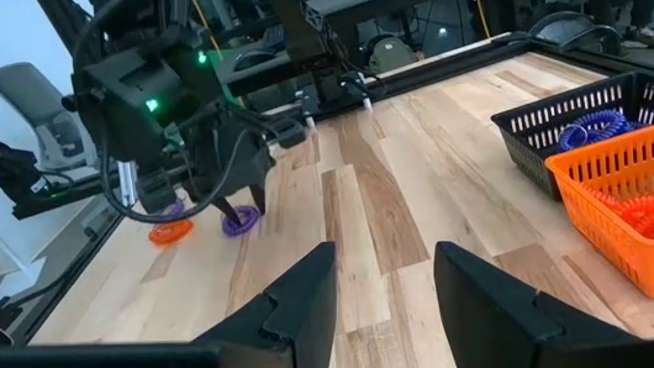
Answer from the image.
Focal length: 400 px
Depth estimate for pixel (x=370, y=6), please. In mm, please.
1084 millimetres
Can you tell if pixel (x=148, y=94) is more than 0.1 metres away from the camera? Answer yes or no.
yes
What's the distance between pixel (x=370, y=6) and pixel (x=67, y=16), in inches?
28.2 inches
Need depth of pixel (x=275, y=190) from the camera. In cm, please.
53.9 centimetres
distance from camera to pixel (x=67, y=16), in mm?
639 millimetres
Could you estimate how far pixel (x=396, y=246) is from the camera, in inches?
14.0 inches
